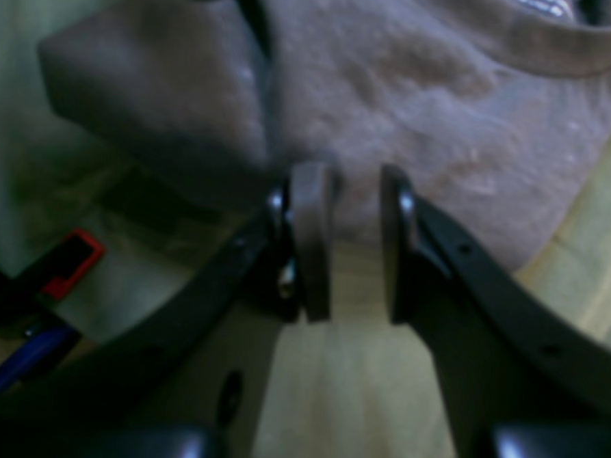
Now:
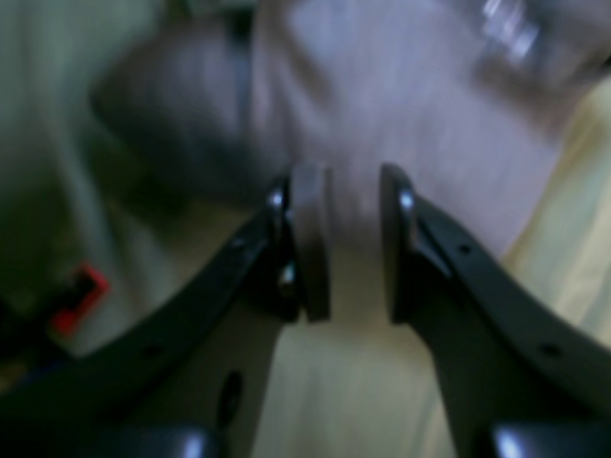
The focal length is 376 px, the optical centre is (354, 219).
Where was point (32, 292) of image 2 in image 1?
[23, 260]
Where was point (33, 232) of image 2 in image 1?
[20, 193]
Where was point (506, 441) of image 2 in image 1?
on the gripper
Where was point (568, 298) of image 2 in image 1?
out of view
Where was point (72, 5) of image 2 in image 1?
out of view
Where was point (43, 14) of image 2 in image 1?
out of view
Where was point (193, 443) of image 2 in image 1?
on the gripper
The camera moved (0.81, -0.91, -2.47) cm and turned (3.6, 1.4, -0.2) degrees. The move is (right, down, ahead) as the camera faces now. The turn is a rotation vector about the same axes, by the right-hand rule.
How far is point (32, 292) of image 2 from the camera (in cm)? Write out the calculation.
In image 1: (23, 260)
Lens distortion: small
With the camera's turn undone = (23, 260) rotated by (-3.6, -1.4, 0.2) degrees = (3, 284)
Shift in x = 3 - 32 = -29 px
Pixels from centre = 3 - 354 = -351 px
Depth = (focal length × move right - pixels from centre × move ahead) / shift = (376 × 0.81 - (-351) × (-2.47)) / (-29) = (304.56 - 866.97) / (-29) = -562.41 / (-29) = 19.4 cm
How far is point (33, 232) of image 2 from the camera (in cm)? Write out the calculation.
In image 1: (20, 193)
Lens distortion: small
With the camera's turn undone = (20, 193) rotated by (-3.6, -1.4, 0.2) degrees = (4, 215)
Shift in x = 4 - 33 = -29 px
Pixels from centre = 4 - 354 = -350 px
Depth = (focal length × move right - pixels from centre × move ahead) / shift = (376 × 0.81 - (-350) × (-2.47)) / (-29) = (304.56 - 864.5) / (-29) = -559.94 / (-29) = 19.3 cm
